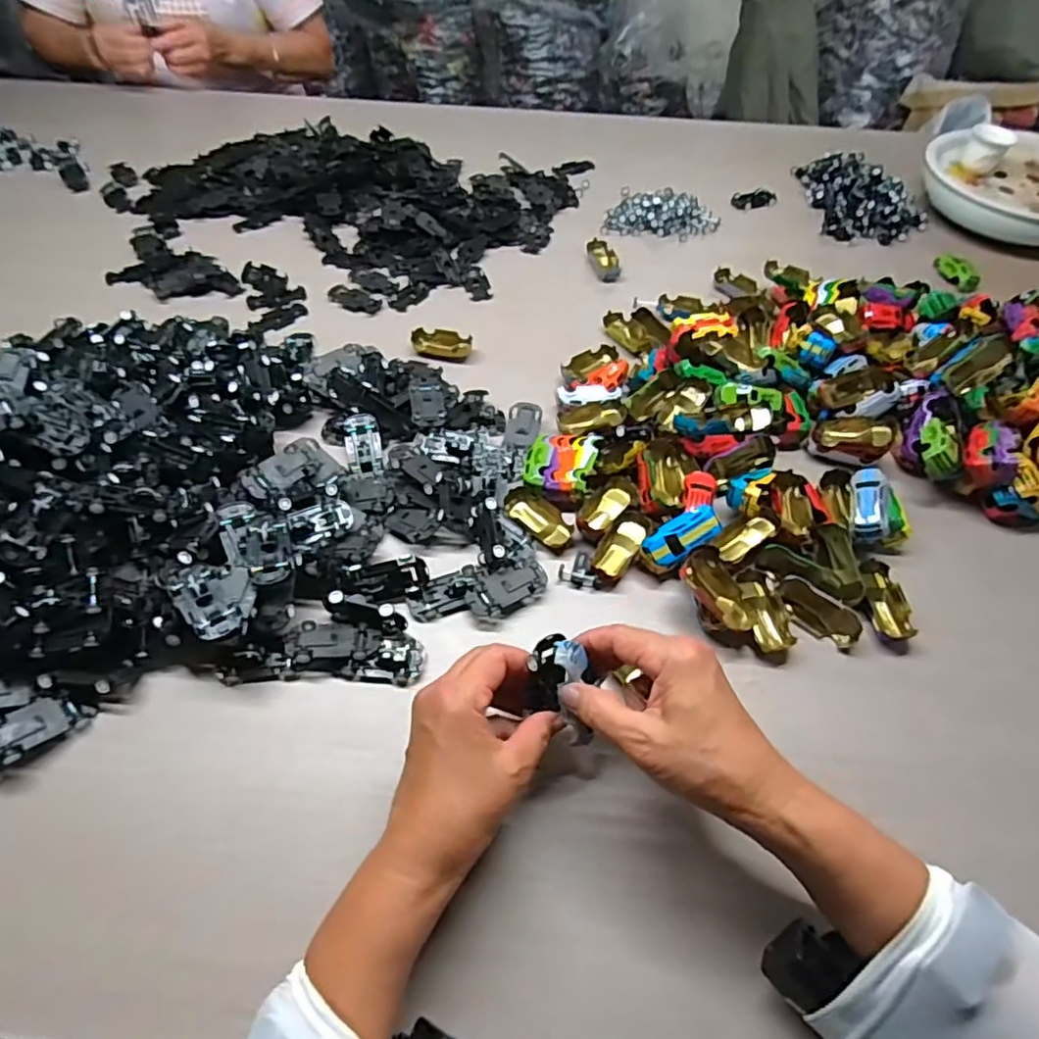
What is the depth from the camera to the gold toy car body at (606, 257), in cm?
76.2
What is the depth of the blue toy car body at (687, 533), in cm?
49.1
